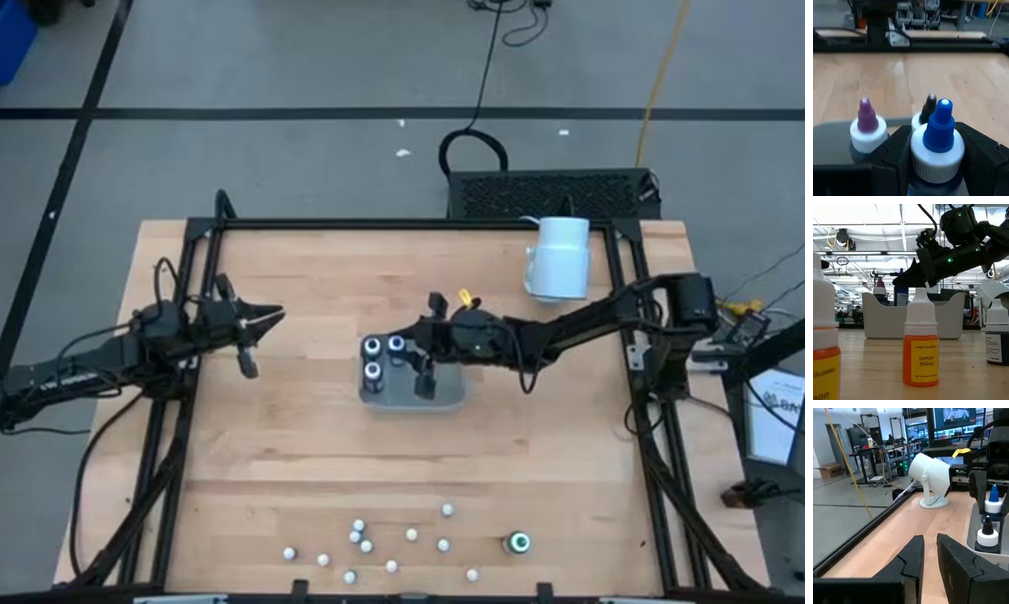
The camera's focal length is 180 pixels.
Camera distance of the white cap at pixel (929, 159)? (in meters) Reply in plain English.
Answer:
The camera is separated from the white cap at pixel (929, 159) by 0.077 metres.
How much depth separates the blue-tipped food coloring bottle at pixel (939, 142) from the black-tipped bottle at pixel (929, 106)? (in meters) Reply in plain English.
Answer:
Relative to the blue-tipped food coloring bottle at pixel (939, 142), the black-tipped bottle at pixel (929, 106) is further back by 0.048 metres.
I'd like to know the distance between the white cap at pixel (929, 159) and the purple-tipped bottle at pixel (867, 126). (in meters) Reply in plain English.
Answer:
The straight-line distance between the white cap at pixel (929, 159) and the purple-tipped bottle at pixel (867, 126) is 0.064 metres.
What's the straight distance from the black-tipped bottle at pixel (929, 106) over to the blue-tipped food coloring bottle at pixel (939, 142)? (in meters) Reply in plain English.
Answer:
The black-tipped bottle at pixel (929, 106) and the blue-tipped food coloring bottle at pixel (939, 142) sit about 0.050 metres from each other.
